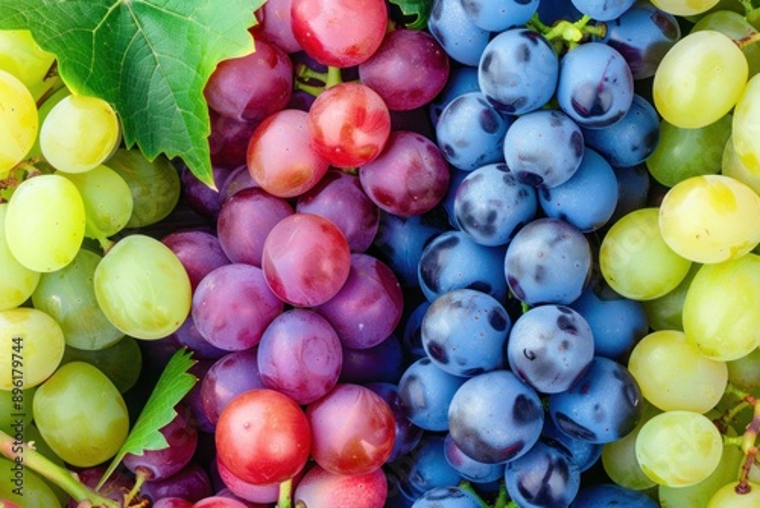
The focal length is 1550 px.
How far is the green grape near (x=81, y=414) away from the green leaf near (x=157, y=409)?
0.7 inches.
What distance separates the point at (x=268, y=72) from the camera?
13.4 inches.
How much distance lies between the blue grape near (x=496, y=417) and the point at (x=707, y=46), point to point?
3.4 inches.
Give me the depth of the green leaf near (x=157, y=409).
13.5 inches.
